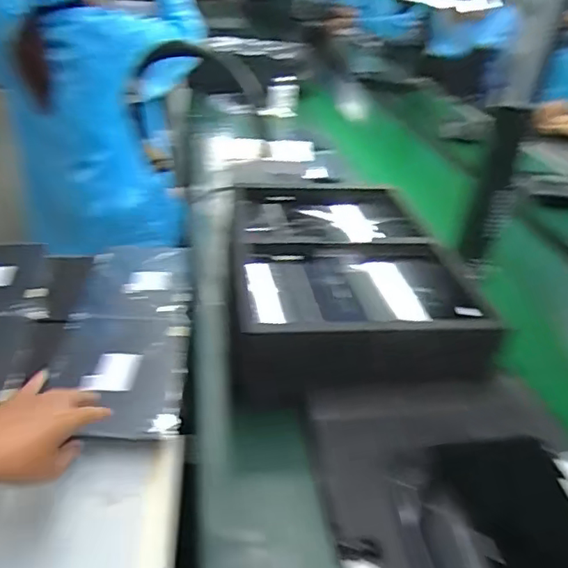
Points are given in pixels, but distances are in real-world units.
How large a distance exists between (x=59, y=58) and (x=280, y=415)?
38.02 inches

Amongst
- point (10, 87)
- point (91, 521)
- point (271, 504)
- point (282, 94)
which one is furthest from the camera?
point (282, 94)

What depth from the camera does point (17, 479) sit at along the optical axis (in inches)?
19.62

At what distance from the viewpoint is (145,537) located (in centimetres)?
63.1

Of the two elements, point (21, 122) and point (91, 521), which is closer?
point (91, 521)

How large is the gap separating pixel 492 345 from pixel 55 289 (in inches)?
26.43

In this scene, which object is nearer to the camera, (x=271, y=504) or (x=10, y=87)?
(x=271, y=504)

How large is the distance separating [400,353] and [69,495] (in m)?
0.41

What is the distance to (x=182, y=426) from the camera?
0.70 meters

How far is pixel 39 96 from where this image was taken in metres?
1.23

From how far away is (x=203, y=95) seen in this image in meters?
1.68

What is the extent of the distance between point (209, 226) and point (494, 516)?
66.4 cm

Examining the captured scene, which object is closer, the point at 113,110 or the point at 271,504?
the point at 271,504

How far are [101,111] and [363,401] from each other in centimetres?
91.6

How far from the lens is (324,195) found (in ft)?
2.96

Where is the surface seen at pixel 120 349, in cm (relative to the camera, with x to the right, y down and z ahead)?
(-23.6, 9.5, 79.0)

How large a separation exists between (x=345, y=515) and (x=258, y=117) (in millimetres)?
1307

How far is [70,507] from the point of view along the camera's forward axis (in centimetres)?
61.5

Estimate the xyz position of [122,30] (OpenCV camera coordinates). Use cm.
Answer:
(-32.9, -51.6, 111.9)

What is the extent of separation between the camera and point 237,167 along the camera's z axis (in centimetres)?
100.1

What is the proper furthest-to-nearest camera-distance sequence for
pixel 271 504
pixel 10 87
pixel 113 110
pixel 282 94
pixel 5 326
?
pixel 282 94, pixel 10 87, pixel 113 110, pixel 5 326, pixel 271 504

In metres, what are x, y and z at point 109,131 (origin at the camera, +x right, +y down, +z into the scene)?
(-0.382, -0.333, 1.201)

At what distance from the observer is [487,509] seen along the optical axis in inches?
28.17
